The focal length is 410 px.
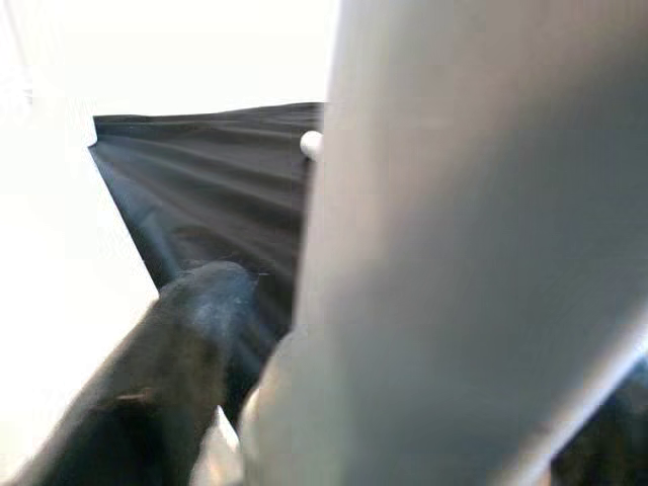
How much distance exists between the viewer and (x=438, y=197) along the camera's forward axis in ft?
0.183

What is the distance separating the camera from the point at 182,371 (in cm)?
6.3

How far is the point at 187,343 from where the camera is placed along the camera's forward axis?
6.6cm

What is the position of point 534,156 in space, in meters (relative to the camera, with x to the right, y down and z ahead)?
(0.026, -0.010, 0.049)

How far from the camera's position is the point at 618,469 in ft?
0.217

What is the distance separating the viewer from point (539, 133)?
0.053 meters

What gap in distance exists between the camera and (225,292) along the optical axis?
0.079 m

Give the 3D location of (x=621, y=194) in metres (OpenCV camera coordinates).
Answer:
(0.037, -0.005, 0.050)

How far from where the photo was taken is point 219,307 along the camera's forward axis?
0.247 ft

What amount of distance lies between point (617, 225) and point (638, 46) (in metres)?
0.027

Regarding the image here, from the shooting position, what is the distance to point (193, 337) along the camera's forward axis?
0.067m

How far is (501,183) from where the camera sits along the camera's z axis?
0.048m

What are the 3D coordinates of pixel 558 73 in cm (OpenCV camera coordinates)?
(3.3, -2.3, 5.7)
